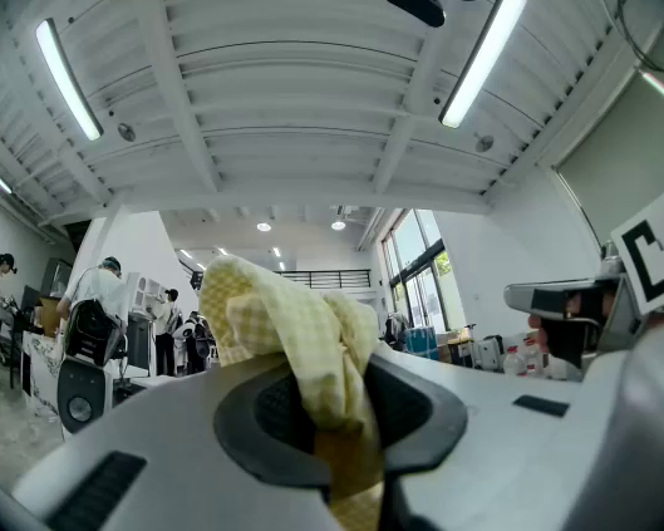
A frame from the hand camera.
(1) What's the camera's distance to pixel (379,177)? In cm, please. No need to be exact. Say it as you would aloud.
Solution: two hundred centimetres
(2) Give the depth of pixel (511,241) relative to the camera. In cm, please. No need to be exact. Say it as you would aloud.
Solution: two hundred fifteen centimetres
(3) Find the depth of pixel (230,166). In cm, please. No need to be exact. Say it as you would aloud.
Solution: one hundred eighty-two centimetres
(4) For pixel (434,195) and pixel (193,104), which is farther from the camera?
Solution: pixel (434,195)
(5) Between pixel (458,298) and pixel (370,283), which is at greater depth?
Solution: pixel (370,283)
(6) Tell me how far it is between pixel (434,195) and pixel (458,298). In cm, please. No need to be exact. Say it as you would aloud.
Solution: two hundred sixty-six centimetres
